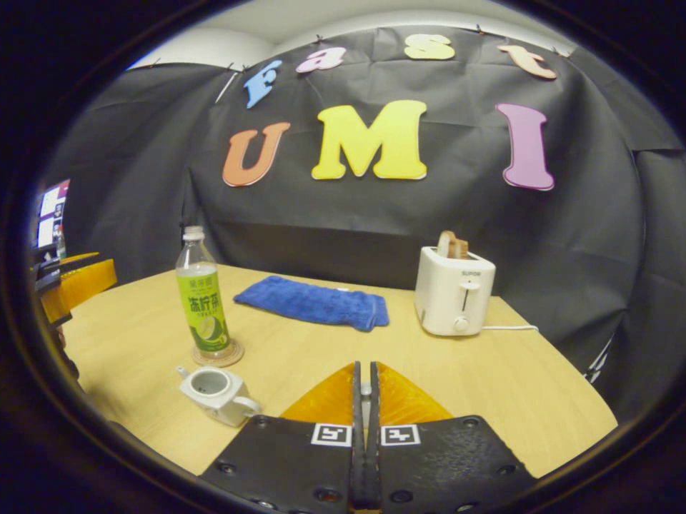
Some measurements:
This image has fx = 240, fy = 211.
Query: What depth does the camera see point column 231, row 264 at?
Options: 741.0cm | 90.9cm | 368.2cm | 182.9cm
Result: 90.9cm
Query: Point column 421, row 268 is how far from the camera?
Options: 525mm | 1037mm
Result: 525mm
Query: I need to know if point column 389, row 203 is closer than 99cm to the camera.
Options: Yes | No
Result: Yes
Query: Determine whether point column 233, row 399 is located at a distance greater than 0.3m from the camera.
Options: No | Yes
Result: No
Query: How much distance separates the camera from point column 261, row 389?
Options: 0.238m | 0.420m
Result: 0.238m
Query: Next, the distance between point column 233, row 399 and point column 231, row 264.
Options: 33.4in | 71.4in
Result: 33.4in
